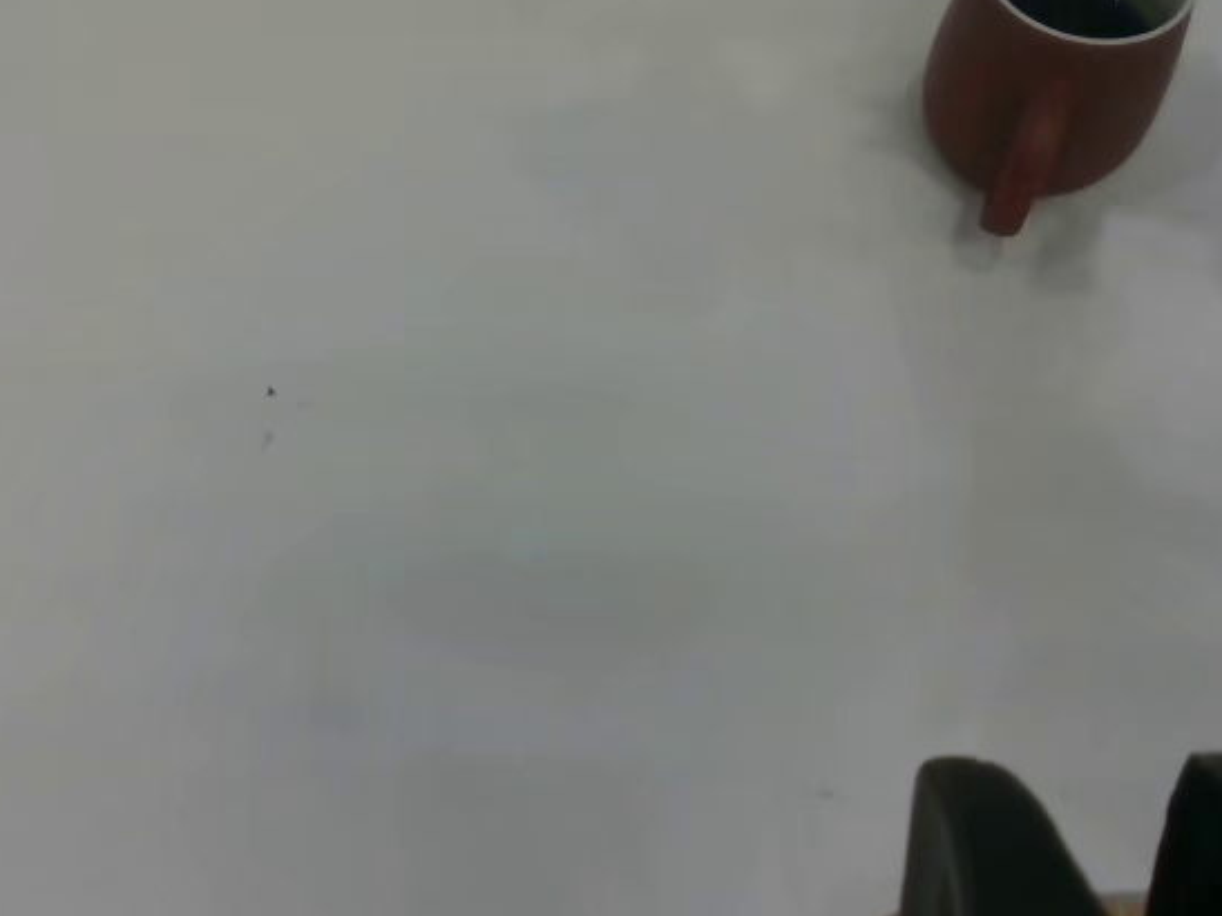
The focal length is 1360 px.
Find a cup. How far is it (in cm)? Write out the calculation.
Location: (1060, 83)
Endpoints: (923, 113), (1156, 113)
Apparent span = 1156 − 923 = 233 px
Actual span ≈ 9.1 cm
Distance = focal length × actual span ÷ apparent span = 1360 × 9.1 ÷ 233 = 53.1 cm
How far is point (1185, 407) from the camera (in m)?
0.536
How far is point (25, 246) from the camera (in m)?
0.578
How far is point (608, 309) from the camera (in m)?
0.561
